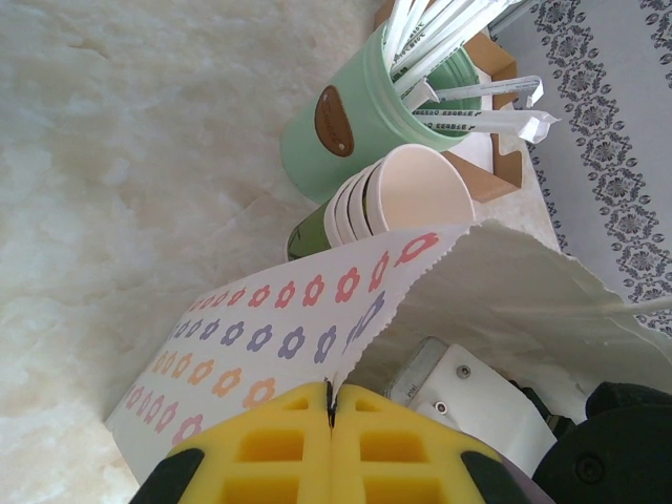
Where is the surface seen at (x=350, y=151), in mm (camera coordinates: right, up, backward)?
(17, 83, -333)

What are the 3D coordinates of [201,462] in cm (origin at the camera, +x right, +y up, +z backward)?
(-1.9, -3.1, -6.1)

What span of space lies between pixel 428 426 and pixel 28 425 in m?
0.290

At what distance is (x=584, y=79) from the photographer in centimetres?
64.5

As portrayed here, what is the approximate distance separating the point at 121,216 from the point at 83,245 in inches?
1.34

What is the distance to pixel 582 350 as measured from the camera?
0.587ft

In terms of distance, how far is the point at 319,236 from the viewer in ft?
1.001

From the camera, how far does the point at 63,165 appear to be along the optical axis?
30.1cm

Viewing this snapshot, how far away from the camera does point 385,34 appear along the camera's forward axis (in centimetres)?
28.9

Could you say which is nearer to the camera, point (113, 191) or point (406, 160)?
point (406, 160)

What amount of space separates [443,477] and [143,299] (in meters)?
0.297

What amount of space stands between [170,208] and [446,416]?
26.7 centimetres

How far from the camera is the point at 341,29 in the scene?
0.487 meters

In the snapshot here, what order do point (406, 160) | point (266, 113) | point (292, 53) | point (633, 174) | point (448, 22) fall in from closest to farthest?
point (406, 160) → point (448, 22) → point (266, 113) → point (292, 53) → point (633, 174)

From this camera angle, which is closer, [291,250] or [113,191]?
[113,191]

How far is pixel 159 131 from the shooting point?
13.54 inches

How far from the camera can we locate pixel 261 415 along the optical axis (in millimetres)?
76
